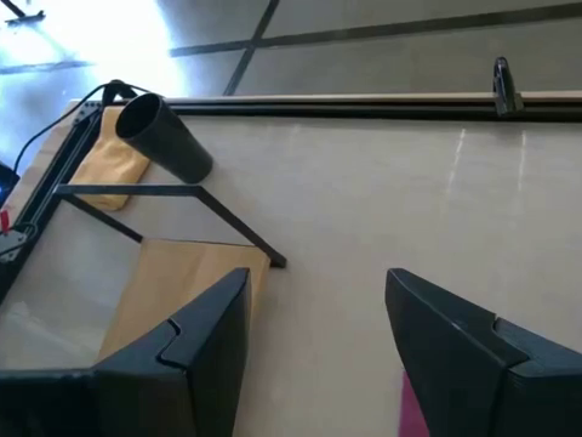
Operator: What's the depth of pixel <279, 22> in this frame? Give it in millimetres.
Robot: 2285 mm
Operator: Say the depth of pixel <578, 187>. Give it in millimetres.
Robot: 381 mm
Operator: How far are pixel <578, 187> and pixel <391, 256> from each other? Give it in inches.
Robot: 7.6 in
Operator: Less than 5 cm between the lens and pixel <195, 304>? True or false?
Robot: False
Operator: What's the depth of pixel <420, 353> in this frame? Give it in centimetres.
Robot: 8.7 cm
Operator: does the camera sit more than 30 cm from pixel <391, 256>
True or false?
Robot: True
